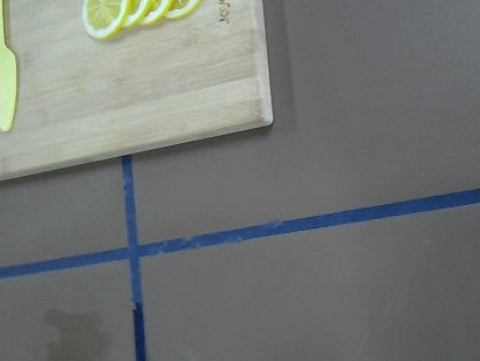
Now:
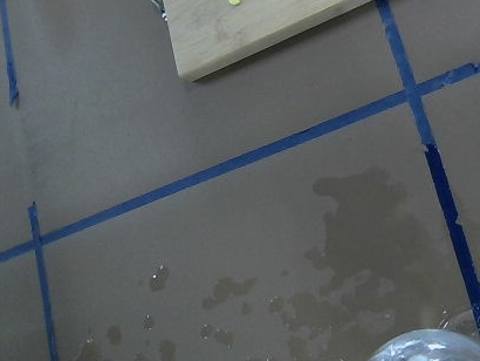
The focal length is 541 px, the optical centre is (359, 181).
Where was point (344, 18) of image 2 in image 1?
[96, 165]
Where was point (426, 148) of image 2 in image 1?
[135, 306]
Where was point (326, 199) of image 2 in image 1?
[52, 330]
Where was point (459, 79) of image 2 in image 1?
[170, 250]
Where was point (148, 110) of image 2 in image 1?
out of view
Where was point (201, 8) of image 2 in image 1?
out of view
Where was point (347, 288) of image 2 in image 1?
out of view
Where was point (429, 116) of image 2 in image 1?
[142, 277]
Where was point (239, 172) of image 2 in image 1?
out of view
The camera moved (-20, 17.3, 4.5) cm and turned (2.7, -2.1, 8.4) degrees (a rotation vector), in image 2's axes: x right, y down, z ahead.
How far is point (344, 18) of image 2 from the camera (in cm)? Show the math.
In image 1: (96, 165)
Lens distortion: small
Corrected for the turn = (96, 165) rotated by (-2.7, 2.1, -8.4) degrees = (122, 227)
Parallax in x = 122 − 344 = -222 px
Pixels from centre = 122 − 359 = -237 px
Depth = (focal length × move right − pixels from centre × move ahead) / parallax = (541 × (-20) − (-237) × 4.5) / (-222) = (-10820 − (-1066.5)) / (-222) = -9753.5 / (-222) = 43.9 cm
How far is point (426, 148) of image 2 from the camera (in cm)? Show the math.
In image 1: (135, 306)
Lens distortion: small
Corrected for the turn = (135, 306) rotated by (-2.7, 2.1, -8.4) degrees = (177, 361)
Parallax in x = 177 − 426 = -249 px
Pixels from centre = 177 − 359 = -182 px
Depth = (focal length × move right − pixels from centre × move ahead) / parallax = (541 × (-20) − (-182) × 4.5) / (-249) = (-10820 − (-819)) / (-249) = -10001 / (-249) = 40.2 cm
